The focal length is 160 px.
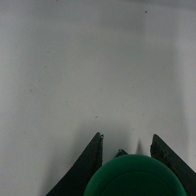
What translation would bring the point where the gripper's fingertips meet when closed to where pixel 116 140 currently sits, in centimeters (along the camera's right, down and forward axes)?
(-0.2, 0.9, 2.8)

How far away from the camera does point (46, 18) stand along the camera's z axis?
0.16m

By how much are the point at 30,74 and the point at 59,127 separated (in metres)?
0.06

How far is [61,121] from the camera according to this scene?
0.440ft

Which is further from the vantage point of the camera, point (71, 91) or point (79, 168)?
point (71, 91)

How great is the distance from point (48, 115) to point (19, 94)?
0.03 metres

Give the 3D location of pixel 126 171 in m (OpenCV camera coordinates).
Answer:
(0.012, 0.030, 0.066)

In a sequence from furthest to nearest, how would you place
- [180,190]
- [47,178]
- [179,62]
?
[179,62]
[47,178]
[180,190]

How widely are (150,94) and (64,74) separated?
0.08m

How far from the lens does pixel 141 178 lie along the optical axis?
64 millimetres

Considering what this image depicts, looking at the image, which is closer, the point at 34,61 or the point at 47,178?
the point at 47,178

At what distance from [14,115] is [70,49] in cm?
7.4

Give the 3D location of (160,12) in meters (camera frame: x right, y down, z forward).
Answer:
(0.063, -0.087, 0.162)

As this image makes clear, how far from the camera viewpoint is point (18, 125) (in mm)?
135

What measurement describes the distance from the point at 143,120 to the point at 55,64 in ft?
0.30

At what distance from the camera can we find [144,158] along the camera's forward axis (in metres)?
0.07

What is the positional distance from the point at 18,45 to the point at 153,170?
0.503 ft

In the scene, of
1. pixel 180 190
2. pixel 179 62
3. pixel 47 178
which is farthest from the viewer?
pixel 179 62

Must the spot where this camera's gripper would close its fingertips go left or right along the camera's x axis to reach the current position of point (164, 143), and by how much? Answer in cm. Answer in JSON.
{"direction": "right", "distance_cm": 1.9}

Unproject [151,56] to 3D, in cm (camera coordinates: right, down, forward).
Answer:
(5.0, -3.8, 14.9)

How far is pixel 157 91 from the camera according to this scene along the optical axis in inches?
5.45

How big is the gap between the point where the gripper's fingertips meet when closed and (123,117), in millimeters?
34

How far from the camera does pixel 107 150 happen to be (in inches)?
4.97

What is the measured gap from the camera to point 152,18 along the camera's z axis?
16.0cm

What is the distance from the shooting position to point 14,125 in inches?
5.32

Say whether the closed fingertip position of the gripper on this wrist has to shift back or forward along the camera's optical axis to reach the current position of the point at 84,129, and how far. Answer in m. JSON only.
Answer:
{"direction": "forward", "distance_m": 0.032}

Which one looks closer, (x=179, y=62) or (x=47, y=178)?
(x=47, y=178)
